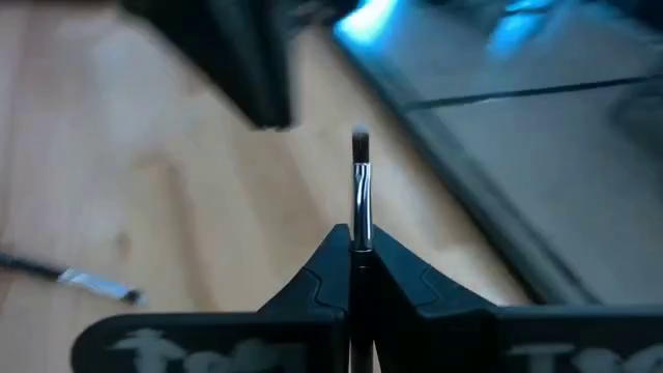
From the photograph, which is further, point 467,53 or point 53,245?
point 467,53

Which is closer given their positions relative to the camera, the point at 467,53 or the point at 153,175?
the point at 153,175

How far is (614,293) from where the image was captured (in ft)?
4.50

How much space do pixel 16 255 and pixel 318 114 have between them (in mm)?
273

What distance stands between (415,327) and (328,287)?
0.02 m

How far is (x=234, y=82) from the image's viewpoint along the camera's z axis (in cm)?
13.7

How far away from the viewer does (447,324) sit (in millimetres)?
50

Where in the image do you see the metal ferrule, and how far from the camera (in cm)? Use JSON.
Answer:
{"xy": [361, 223], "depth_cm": 9.8}

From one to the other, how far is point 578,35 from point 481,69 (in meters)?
1.72

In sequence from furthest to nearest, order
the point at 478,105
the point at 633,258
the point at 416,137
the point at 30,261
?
the point at 478,105
the point at 633,258
the point at 416,137
the point at 30,261

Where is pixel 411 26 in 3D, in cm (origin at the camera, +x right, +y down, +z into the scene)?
(65.4, -125.1, 267.7)

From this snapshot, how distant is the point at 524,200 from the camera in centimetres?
162.8

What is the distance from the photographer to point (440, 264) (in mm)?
275

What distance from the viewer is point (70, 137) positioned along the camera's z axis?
28.3 centimetres

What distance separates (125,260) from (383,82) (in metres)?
0.33

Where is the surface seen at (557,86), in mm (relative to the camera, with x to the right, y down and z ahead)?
(1708, -724, 2499)

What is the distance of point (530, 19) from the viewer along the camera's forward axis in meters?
2.96

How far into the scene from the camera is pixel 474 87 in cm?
224.4

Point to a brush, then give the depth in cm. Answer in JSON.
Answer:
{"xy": [359, 185], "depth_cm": 10.1}
